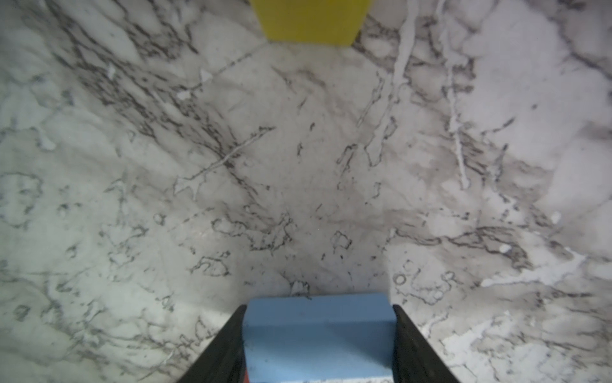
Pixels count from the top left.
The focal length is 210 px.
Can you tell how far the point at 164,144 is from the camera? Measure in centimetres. 8.0 cm.
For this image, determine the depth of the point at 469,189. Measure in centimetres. 8.8 cm.
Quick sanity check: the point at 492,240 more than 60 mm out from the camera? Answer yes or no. Yes.
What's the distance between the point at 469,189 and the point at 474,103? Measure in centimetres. 3.1 cm.
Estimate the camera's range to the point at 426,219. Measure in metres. 0.091 m.
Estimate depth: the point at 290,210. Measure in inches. 3.5 in.
